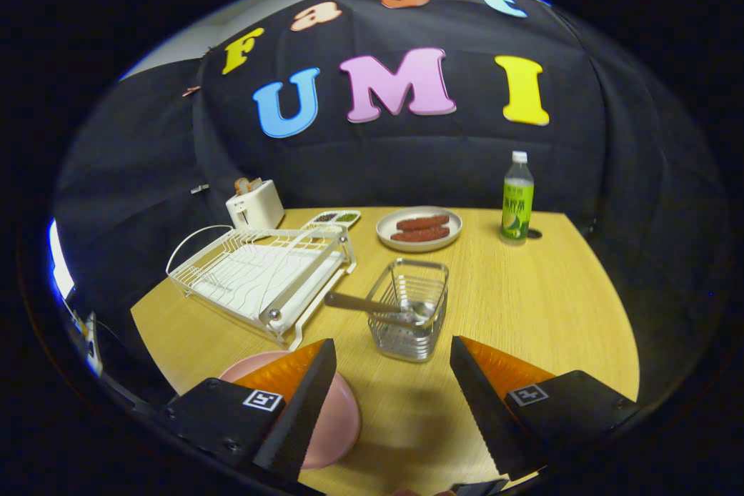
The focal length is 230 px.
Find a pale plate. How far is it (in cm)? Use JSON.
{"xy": [386, 229], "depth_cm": 57.1}
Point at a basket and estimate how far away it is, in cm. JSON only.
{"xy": [412, 346], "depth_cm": 26.5}
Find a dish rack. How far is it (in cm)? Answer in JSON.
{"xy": [259, 273], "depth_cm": 47.3}
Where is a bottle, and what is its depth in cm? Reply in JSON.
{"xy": [519, 180], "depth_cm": 38.0}
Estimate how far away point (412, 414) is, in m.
0.194
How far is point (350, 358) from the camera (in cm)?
27.8
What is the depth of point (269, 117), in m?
0.660
